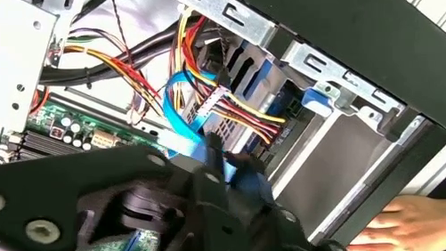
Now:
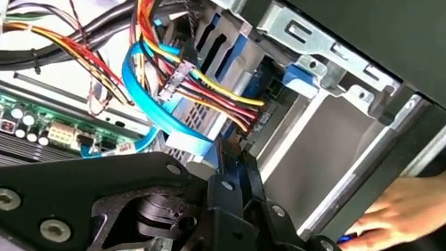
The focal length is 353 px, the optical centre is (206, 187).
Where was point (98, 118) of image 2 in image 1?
[135, 127]
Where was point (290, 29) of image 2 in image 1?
[308, 61]
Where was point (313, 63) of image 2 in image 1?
[328, 87]
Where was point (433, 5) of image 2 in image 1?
[432, 42]
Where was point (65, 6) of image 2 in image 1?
[114, 31]
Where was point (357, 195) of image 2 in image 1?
[367, 202]
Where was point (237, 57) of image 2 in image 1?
[263, 79]
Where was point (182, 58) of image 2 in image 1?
[218, 83]
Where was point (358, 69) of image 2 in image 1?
[367, 94]
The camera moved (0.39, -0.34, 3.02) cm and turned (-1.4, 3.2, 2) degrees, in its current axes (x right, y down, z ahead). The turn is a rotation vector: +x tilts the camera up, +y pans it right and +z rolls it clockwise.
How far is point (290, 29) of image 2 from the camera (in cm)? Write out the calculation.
In image 1: (308, 61)
Lens distortion: small
With the camera's turn undone = (308, 61) rotated by (1.4, -3.2, -2) degrees = (283, 50)
Parallax in y = 50 − 29 = 21 px
Pixels from centre = 50 − 187 = -137 px
Depth = (focal length × move down − pixels from centre × move ahead) / parallax = (353 × (-0.34) − (-137) × 3.02) / 21 = (-120.02 − (-413.74)) / 21 = 293.72 / 21 = 14.0 cm
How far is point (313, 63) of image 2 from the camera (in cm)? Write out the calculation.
In image 1: (328, 87)
Lens distortion: small
With the camera's turn undone = (328, 87) rotated by (1.4, -3.2, -2) degrees = (303, 76)
Parallax in y = 76 − 63 = 13 px
Pixels from centre = 76 − 187 = -111 px
Depth = (focal length × move down − pixels from centre × move ahead) / parallax = (353 × (-0.34) − (-111) × 3.02) / 13 = (-120.02 − (-335.22)) / 13 = 215.2 / 13 = 16.6 cm
